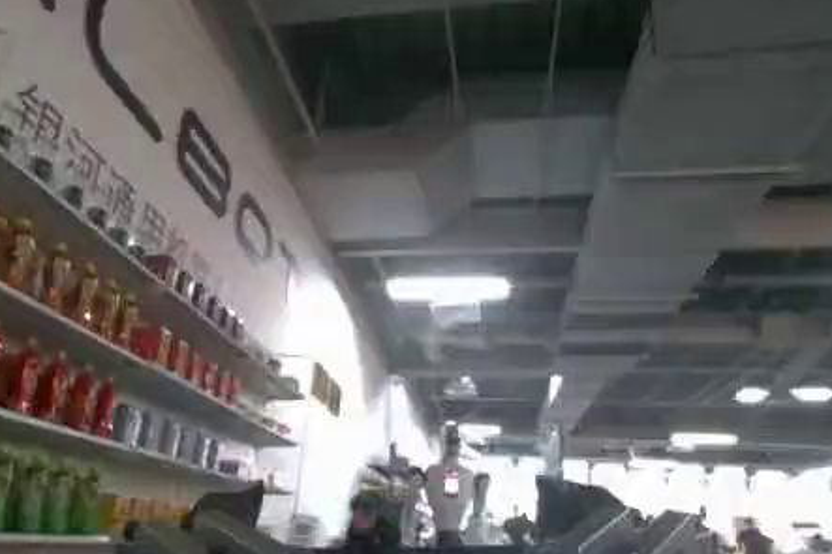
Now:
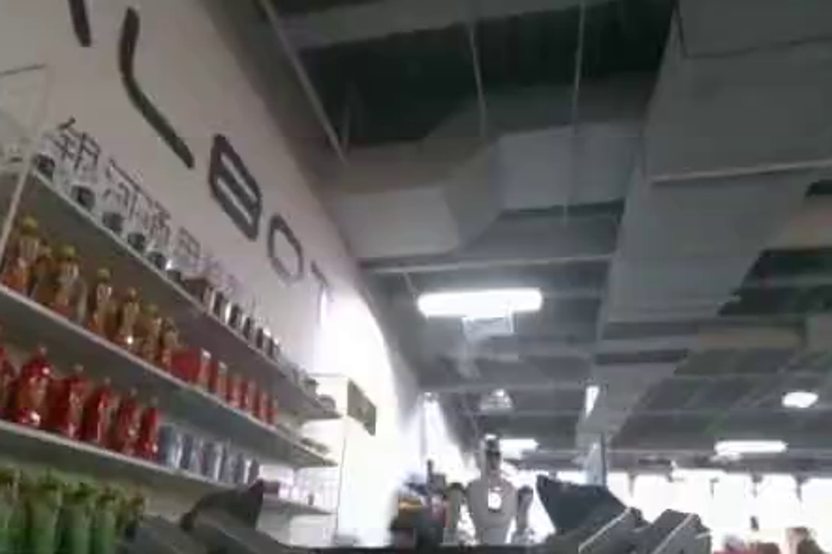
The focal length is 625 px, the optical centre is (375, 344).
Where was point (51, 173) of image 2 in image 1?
[8, 143]
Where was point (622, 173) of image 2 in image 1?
[591, 168]
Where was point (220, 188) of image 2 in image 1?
[188, 164]
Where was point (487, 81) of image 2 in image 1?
[462, 69]
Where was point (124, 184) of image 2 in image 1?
[87, 156]
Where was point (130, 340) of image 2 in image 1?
[88, 316]
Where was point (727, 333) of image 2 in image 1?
[687, 328]
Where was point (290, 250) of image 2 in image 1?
[258, 229]
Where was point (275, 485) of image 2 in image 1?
[234, 464]
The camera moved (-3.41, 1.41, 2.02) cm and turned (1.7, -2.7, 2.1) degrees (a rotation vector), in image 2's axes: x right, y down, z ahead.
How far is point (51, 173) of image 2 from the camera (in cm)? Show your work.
Same point in image 1: (8, 143)
Lens distortion: small
Without the rotation = (8, 143) rotated by (-1.7, 2.7, -2.1) degrees = (43, 181)
Disparity in x = 43 - 51 = -8 px, too small to triangulate
Estimated depth ≈ 170.0 cm
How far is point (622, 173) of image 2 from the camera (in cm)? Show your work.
Same point in image 1: (591, 168)
Lens distortion: small
Without the rotation = (591, 168) rotated by (-1.7, 2.7, -2.1) degrees = (616, 177)
Disparity in x = 616 - 622 = -6 px, too small to triangulate
Estimated depth ≈ 485.6 cm
